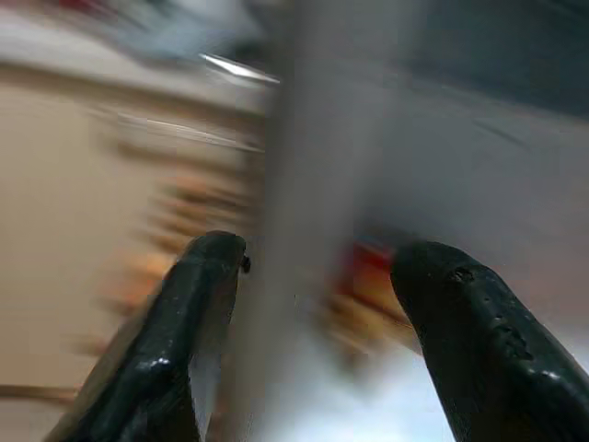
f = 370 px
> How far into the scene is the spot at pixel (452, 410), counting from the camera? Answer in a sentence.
The range from the camera to the spot at pixel (452, 410) is 0.076 m.
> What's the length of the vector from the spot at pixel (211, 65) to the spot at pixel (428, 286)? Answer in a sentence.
The spot at pixel (428, 286) lies at a distance from the spot at pixel (211, 65) of about 0.489 m.
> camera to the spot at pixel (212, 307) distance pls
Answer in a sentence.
The z-distance from the camera to the spot at pixel (212, 307) is 0.069 m.
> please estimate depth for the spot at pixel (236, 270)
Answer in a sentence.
Looking through the camera, the spot at pixel (236, 270) is about 0.088 m away.
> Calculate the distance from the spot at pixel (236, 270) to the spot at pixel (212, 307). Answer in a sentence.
As the crow flies, the spot at pixel (236, 270) to the spot at pixel (212, 307) is 0.020 m.
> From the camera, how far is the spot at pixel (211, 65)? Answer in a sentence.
Relative to the camera, the spot at pixel (211, 65) sits at a depth of 0.498 m.
